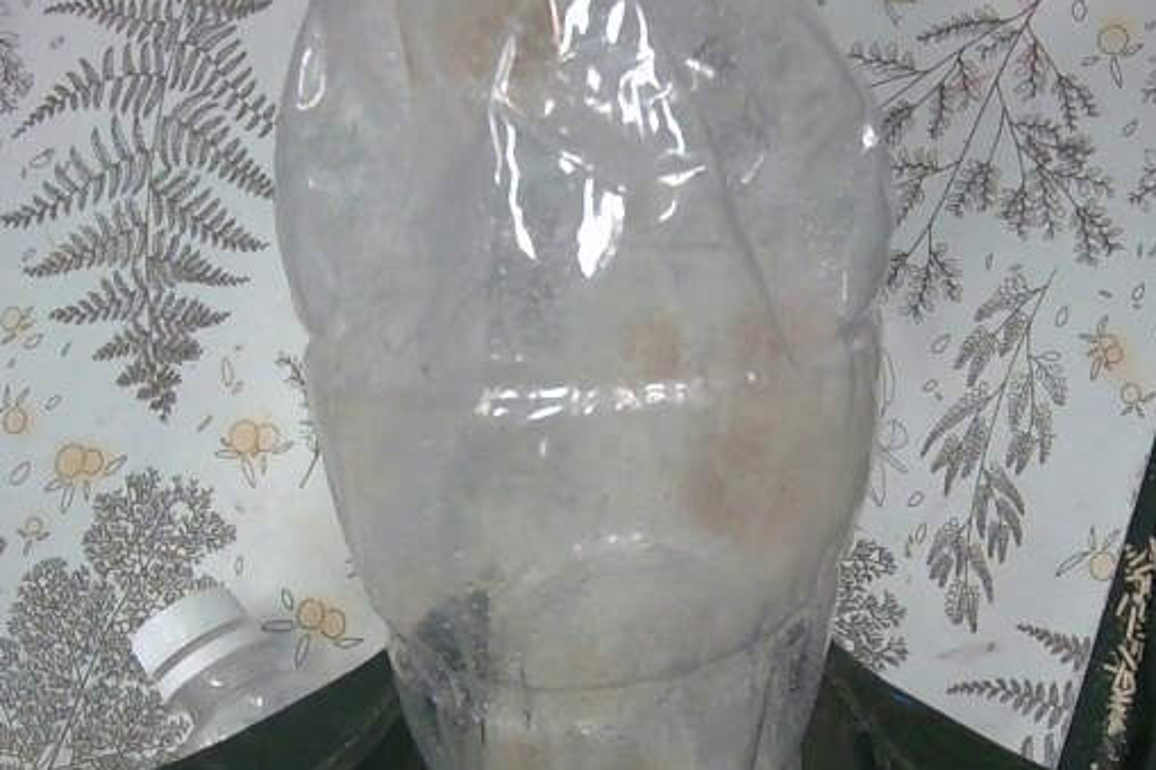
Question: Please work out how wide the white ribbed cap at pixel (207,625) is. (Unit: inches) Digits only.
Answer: 0.8

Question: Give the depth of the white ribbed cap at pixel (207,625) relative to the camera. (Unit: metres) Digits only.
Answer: 0.238

